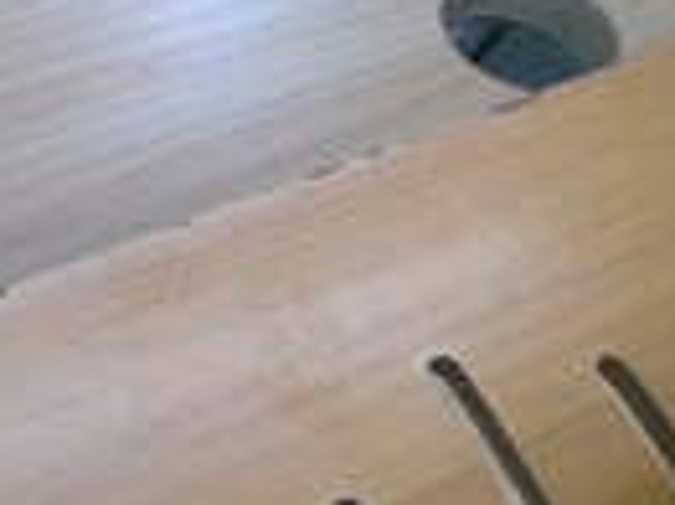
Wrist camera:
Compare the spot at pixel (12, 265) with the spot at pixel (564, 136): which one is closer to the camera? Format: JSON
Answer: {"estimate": "spot at pixel (564, 136)"}
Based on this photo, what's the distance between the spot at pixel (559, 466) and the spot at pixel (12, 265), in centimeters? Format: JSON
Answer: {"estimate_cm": 16.8}
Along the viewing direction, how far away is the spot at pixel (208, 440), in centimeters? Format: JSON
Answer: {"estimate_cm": 8.6}
